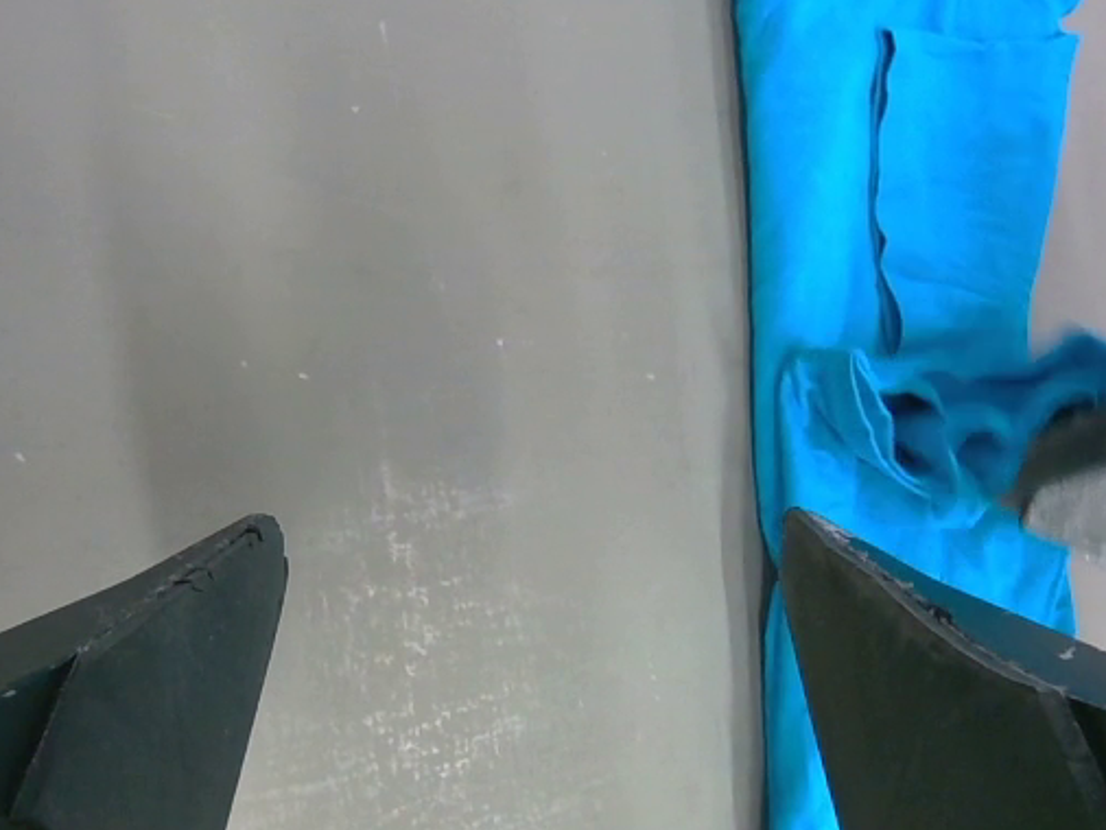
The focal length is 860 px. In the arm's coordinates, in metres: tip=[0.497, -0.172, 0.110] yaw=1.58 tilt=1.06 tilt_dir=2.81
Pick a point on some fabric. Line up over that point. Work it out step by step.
Fabric: pixel (908, 53)
Going straight down, the gripper lands at: (361, 525)
Gap right in the image: about 0.187 m
Gap up in the image: about 0.165 m
Image right, in the arm's axes = (cos(yaw), sin(yaw)) = (cos(1.58), sin(1.58)) = (-0.009, 1.000)
Image up, in the arm's axes = (-sin(yaw), cos(yaw)) = (-1.000, -0.009)
Move = gap right * image right + gap up * image up = 0.187 * (-0.009, 1.000) + 0.165 * (-1.000, -0.009) = (-0.167, 0.186) m
New position = tip + move = (0.497, -0.172) + (-0.167, 0.186) = (0.330, 0.014) m
Length of the move = sqrt((-0.167)^2 + 0.186^2) = 0.250 m
Lined up before moving (within 0.02 m)? 0.250 >= 0.02, so no
